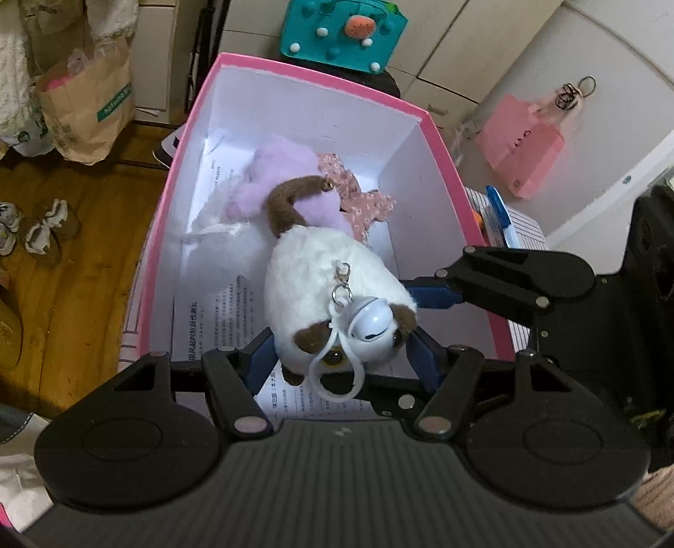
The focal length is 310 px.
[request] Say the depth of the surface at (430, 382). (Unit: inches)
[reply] ~4.3 in
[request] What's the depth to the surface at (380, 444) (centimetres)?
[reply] ~5.2 cm
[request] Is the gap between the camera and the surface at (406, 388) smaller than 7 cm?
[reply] no
